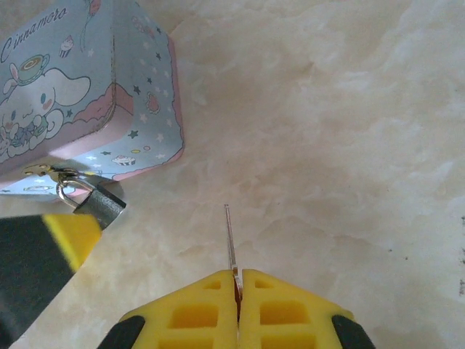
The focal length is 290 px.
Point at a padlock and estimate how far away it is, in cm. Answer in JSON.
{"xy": [100, 203], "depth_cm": 22.5}
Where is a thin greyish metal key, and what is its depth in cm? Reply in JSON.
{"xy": [240, 286], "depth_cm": 7.8}
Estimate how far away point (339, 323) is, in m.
0.061
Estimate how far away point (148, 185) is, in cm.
23.7
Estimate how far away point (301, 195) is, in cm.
18.0
